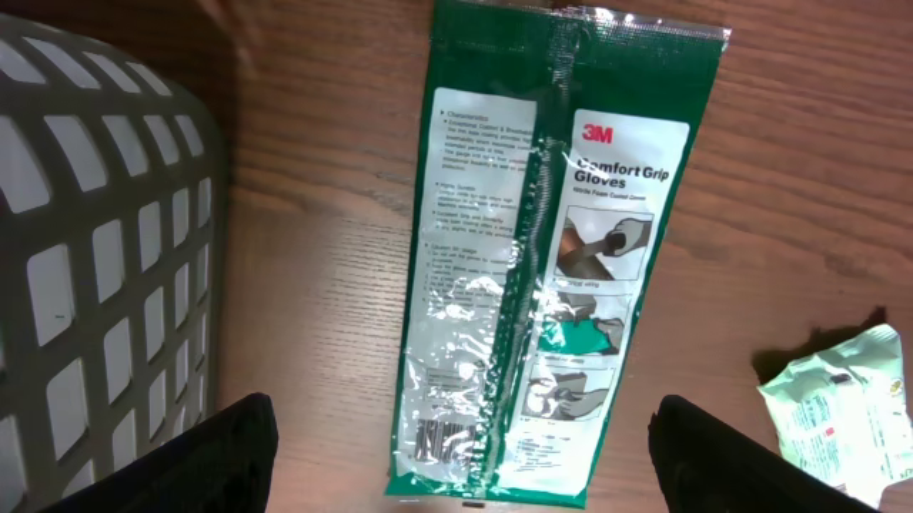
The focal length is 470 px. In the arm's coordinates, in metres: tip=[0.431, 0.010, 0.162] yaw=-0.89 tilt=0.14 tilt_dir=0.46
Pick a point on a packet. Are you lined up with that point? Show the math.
Packet: pixel (568, 90)
Where the gripper would land: (447, 226)
Offset right in the image ~ 0.059 m
Offset up in the image ~ 0.068 m
Image right, in the arm's axes = (cos(yaw), sin(yaw)) = (cos(-0.89), sin(-0.89)) = (0.629, -0.777)
Image up, in the arm's axes = (-sin(yaw), cos(yaw)) = (0.777, 0.629)
Move = offset right * image right + offset up * image up = 0.059 * (0.629, -0.777) + 0.068 * (0.777, 0.629) = (0.090, -0.003) m
Goal = tip + move = (0.431, 0.010) + (0.090, -0.003) = (0.521, 0.007) m
Length of the move = sqrt(0.090**2 + (-0.003)**2) = 0.090 m
Lined up (within 0.02 m)? 0.090 >= 0.02, so no
